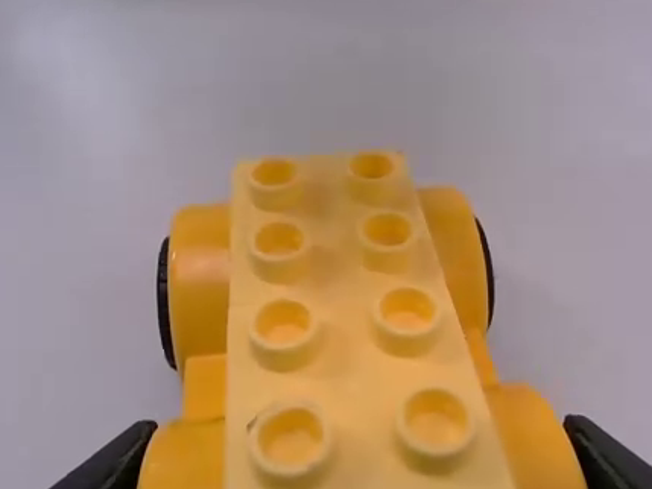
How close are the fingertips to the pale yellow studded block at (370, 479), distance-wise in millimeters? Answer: 32 mm
